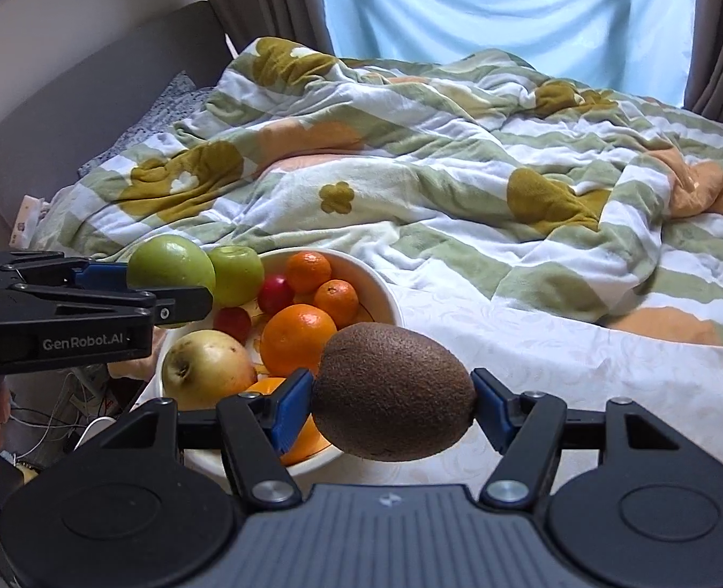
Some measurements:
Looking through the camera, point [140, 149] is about 856 mm away.
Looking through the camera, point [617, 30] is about 847 mm away.
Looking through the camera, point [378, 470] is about 235 mm away.
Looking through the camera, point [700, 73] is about 708 mm away.
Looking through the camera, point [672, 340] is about 359 mm away.
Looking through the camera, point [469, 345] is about 279 mm away.
